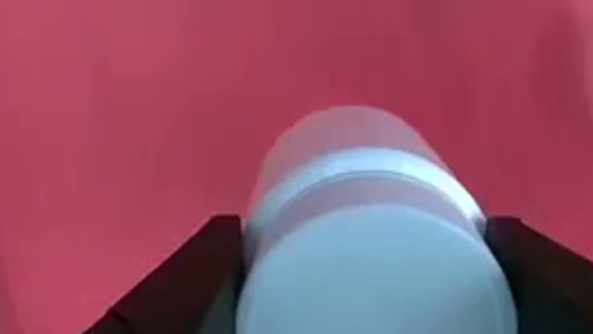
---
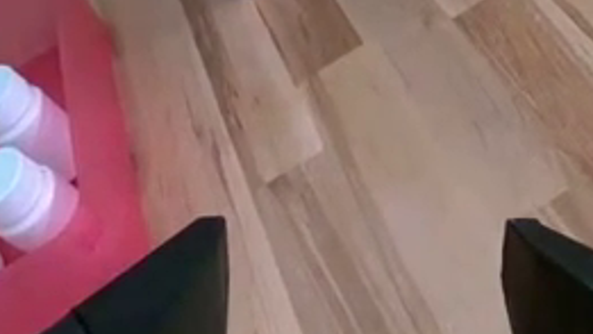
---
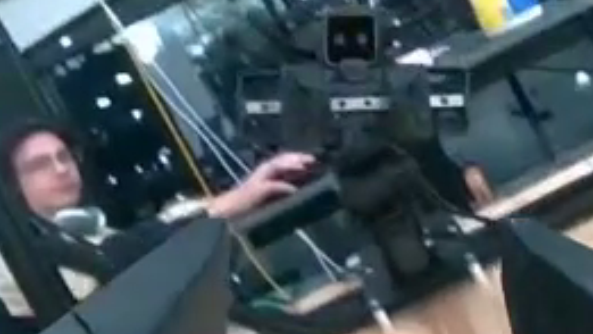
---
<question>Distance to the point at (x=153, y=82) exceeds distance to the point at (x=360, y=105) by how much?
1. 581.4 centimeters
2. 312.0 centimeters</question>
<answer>2</answer>
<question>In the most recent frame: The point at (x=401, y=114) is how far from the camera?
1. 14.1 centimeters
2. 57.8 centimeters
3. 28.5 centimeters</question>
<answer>2</answer>
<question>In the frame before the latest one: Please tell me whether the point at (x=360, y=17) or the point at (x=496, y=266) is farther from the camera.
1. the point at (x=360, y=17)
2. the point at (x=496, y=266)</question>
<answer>1</answer>
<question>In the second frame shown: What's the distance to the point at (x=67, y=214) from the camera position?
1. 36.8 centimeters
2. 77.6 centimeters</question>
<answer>1</answer>
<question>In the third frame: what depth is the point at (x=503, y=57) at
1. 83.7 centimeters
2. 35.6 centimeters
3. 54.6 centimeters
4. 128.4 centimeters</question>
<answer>4</answer>
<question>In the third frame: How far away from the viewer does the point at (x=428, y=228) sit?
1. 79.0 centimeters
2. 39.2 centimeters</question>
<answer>1</answer>
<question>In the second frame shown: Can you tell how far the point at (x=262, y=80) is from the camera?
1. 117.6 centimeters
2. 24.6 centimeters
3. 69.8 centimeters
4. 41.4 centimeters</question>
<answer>4</answer>
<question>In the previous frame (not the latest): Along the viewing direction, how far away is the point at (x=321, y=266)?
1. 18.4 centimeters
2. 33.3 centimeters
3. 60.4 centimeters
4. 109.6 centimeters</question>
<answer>2</answer>
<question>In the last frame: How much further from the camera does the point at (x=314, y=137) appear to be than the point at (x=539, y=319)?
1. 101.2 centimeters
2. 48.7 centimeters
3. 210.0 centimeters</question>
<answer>2</answer>
